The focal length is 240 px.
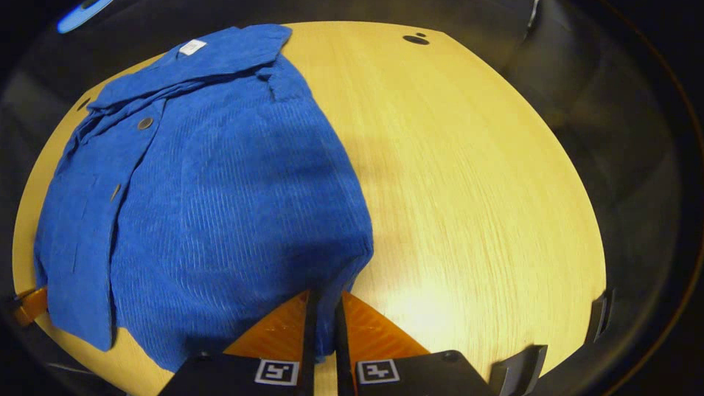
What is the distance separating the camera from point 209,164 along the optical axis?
0.171 metres

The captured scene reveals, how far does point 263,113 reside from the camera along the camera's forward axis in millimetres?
208

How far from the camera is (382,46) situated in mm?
338

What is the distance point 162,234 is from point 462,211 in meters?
0.243

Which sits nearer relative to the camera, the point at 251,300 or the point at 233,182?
the point at 251,300

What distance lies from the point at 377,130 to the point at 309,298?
0.589 feet

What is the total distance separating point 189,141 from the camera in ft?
0.602

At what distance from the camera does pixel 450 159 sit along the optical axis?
0.211 m

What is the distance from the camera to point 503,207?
7.49 inches

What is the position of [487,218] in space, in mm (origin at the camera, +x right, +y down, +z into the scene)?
(122, 19, 183)

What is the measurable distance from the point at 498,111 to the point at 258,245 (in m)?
0.355

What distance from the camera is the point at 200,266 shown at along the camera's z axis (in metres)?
0.128

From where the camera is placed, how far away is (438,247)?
6.57 inches

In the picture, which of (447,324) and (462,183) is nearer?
(447,324)

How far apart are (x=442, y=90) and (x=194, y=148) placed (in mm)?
313

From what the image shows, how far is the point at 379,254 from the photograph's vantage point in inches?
6.35

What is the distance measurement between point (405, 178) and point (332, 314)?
0.133 meters

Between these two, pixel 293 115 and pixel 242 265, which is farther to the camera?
pixel 293 115

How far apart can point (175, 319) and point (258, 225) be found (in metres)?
0.102

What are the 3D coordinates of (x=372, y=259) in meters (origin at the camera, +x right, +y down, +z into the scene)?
(0.015, 0.049, 0.159)

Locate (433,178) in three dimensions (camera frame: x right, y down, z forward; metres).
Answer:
(0.072, -0.019, 0.198)
